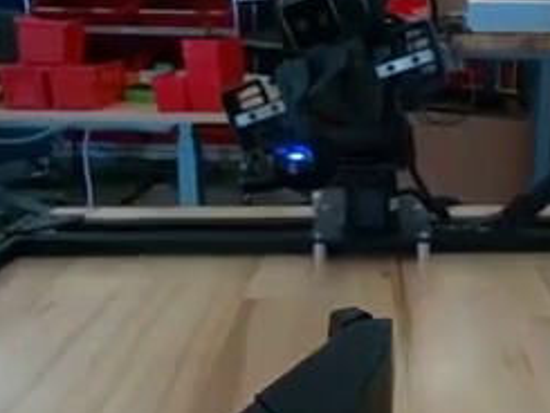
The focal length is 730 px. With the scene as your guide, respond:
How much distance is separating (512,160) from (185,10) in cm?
313.8

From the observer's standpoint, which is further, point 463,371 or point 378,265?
point 378,265

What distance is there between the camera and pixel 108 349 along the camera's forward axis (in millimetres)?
597

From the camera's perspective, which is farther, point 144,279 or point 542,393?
point 144,279

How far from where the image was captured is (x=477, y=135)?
2519 mm

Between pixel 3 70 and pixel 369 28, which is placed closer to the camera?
pixel 369 28

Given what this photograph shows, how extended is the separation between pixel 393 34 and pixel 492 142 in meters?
2.050

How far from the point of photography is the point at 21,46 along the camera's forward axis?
8.085ft

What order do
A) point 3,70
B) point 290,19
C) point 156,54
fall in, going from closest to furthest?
point 290,19 → point 3,70 → point 156,54

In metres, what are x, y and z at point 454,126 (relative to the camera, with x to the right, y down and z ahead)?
(0.637, -0.284, 2.521)

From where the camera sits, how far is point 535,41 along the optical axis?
7.817ft

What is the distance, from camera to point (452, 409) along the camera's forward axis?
1.536ft

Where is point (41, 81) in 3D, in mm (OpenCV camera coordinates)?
(-700, -384, 2463)

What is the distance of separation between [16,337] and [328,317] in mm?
249

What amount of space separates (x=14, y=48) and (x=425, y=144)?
1.446m

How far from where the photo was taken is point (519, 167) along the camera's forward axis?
2521mm

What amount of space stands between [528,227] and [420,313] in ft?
0.781

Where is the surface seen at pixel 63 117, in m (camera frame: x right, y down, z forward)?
(-0.628, -0.271, 2.431)

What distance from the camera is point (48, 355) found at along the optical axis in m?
0.596

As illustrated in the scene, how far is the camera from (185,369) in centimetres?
55.7

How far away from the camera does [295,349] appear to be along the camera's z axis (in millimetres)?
577

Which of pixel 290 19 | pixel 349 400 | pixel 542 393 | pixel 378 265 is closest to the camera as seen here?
pixel 349 400

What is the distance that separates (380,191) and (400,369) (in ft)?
0.875
